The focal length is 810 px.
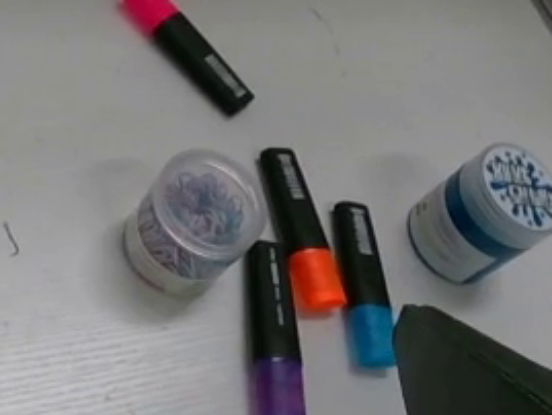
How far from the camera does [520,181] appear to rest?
497mm

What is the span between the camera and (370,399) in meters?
0.451

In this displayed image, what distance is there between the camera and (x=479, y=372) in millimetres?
113

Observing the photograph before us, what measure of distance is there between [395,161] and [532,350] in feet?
0.497

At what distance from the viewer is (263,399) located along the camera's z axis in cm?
40.6

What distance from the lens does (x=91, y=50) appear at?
1.575 feet

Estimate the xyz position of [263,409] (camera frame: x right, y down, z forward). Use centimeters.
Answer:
(-0.7, 10.2, 40.4)

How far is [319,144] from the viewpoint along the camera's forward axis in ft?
1.749

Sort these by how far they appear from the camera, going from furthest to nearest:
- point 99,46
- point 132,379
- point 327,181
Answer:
point 327,181, point 99,46, point 132,379

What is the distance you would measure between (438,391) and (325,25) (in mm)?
499

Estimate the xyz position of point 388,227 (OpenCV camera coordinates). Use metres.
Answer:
(0.071, 0.013, 0.526)

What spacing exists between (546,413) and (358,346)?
367 mm

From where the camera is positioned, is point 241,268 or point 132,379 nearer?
point 132,379

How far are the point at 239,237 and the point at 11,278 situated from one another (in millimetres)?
114

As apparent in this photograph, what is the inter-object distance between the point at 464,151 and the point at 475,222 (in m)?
0.129

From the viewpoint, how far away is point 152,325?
16.02 inches

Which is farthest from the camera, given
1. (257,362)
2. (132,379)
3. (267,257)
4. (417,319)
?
(267,257)

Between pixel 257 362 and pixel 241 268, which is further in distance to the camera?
pixel 241 268

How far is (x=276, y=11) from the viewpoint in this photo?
582 mm

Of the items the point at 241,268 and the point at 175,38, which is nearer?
the point at 241,268

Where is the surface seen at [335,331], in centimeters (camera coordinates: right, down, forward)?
(3.3, 7.1, 46.2)

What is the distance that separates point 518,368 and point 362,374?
1.157 ft

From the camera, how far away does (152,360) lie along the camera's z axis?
1.303ft
